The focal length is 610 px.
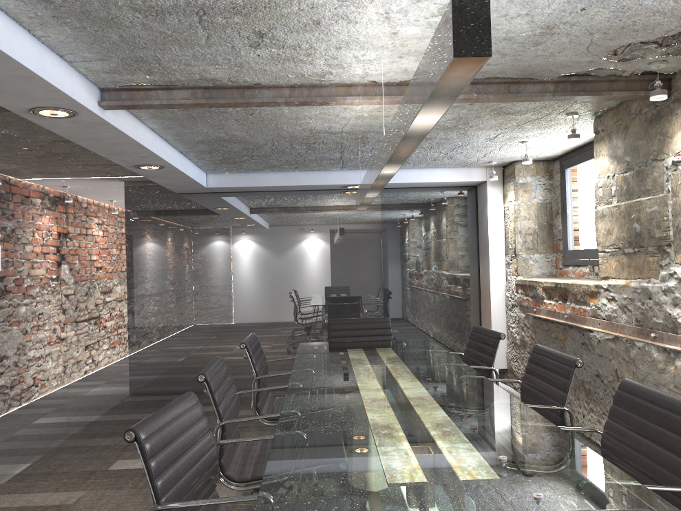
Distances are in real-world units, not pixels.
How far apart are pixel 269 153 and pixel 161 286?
2108mm

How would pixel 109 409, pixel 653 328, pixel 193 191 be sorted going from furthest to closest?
pixel 193 191 > pixel 109 409 > pixel 653 328

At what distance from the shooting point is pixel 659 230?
10.5 ft

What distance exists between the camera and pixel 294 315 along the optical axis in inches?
245

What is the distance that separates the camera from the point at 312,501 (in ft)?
4.59

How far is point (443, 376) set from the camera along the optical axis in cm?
286

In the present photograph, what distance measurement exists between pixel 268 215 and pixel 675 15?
4443mm

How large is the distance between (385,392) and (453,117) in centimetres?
200

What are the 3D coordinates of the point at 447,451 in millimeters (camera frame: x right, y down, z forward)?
(303, 557, 1733)

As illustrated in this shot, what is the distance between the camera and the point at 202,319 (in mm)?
6197

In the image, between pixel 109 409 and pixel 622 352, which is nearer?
pixel 622 352

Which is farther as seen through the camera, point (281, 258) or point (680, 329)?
point (281, 258)

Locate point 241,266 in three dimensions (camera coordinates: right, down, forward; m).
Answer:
(-1.01, 0.11, 6.21)

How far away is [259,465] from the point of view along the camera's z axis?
8.23ft

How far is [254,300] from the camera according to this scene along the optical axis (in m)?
6.21

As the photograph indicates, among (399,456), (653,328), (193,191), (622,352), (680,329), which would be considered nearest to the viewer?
(399,456)

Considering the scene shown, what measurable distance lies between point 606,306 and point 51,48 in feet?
10.9

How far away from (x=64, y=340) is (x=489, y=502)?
13.4 ft

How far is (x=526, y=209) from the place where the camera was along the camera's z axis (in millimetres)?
5564

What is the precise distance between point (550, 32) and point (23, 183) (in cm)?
340

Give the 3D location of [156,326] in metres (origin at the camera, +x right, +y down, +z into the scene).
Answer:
(-1.86, 0.72, 6.18)

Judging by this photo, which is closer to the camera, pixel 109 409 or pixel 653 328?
pixel 653 328

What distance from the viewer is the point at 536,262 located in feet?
18.3
